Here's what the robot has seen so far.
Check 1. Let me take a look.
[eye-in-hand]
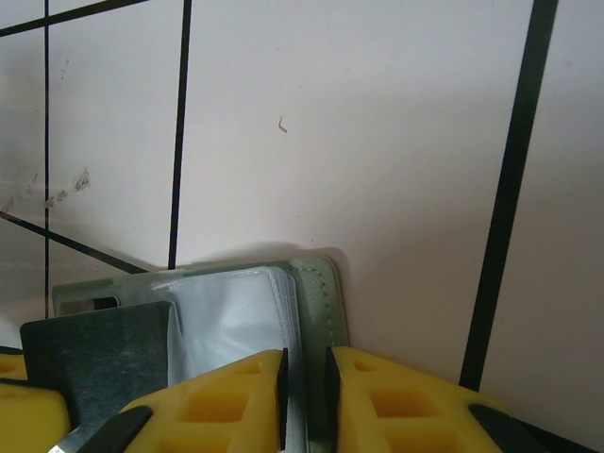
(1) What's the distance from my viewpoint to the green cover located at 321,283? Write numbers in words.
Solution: Ten centimetres
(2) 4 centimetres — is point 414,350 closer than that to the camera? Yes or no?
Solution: No
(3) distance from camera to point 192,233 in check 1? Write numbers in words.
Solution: Twelve centimetres
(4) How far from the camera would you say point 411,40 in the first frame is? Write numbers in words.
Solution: Eight centimetres
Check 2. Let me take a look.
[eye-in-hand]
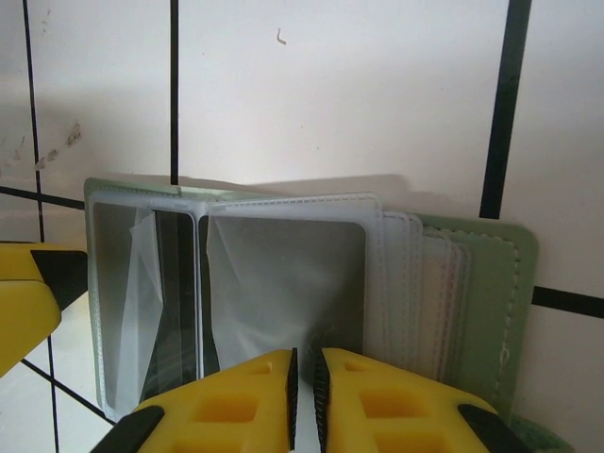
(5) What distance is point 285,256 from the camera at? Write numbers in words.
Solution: Ten centimetres
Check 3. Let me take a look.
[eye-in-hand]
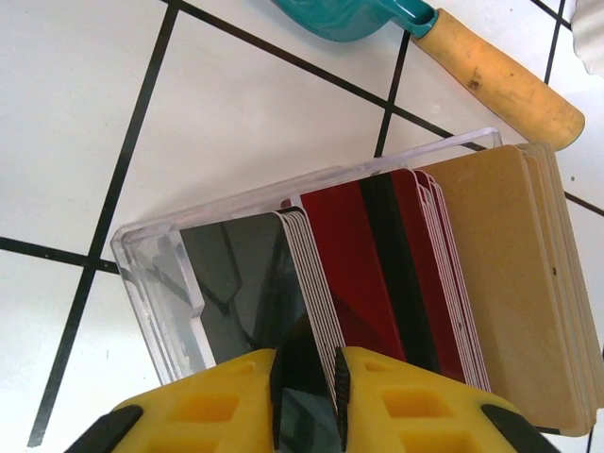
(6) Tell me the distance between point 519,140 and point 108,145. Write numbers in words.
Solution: Twenty-one centimetres
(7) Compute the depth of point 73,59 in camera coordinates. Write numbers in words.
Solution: Twelve centimetres
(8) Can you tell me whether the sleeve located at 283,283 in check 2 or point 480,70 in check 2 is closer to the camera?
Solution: Point 480,70 in check 2
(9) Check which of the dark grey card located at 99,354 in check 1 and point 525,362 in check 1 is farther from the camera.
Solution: The dark grey card located at 99,354 in check 1
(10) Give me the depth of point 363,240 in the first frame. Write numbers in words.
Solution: Nine centimetres
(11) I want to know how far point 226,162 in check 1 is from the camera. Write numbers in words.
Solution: Eleven centimetres
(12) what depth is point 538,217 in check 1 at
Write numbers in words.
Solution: Seven centimetres
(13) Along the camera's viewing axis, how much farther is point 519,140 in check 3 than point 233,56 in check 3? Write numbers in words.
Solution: Six centimetres
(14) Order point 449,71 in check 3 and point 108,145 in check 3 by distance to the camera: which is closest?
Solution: Point 108,145 in check 3
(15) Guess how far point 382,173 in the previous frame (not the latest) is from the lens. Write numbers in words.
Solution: Nine centimetres
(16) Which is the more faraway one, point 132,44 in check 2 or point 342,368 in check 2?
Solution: Point 132,44 in check 2
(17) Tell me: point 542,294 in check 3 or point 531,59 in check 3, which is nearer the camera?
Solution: Point 542,294 in check 3
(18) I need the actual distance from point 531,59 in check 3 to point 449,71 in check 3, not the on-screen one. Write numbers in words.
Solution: Seven centimetres
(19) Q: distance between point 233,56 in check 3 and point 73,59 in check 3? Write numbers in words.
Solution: Six centimetres
